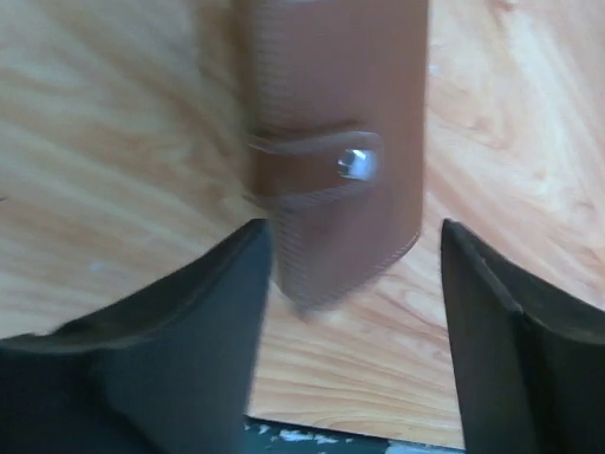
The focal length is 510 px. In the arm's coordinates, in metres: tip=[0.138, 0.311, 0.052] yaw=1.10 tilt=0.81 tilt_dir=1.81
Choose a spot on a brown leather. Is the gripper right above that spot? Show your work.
Brown leather: pixel (336, 21)
Spot straight below the gripper: (303, 217)
Offset right in the image ≈ 0.010 m
Offset up in the image ≈ 0.059 m
Image right, in the arm's axes = (cos(yaw), sin(yaw)) = (cos(1.10), sin(1.10)) = (0.454, 0.891)
Image up, in the arm's axes = (-sin(yaw), cos(yaw)) = (-0.891, 0.454)
Move = offset right * image right + offset up * image up = 0.010 * (0.454, 0.891) + 0.059 * (-0.891, 0.454) = (-0.048, 0.036) m
Goal = tip + move = (0.138, 0.311) + (-0.048, 0.036) = (0.090, 0.347) m
Length of the move = sqrt((-0.048)^2 + 0.036^2) = 0.060 m
Lined up (within 0.02 m)? 0.060 >= 0.02, so no
